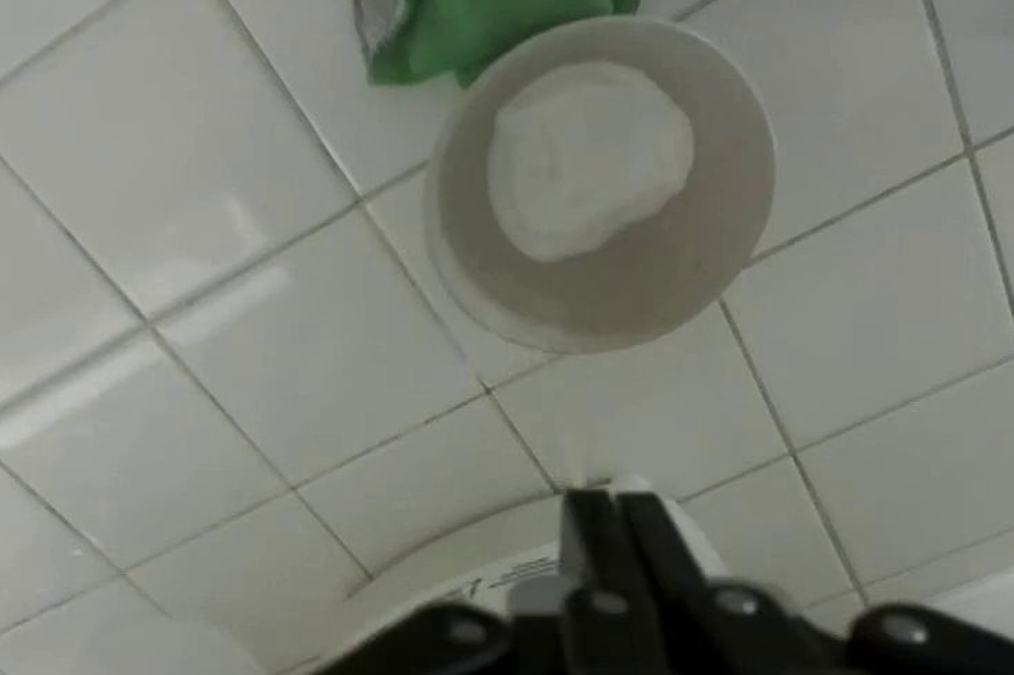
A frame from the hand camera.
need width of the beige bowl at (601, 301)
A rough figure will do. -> 12 centimetres
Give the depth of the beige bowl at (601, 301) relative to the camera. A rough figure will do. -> 40 centimetres
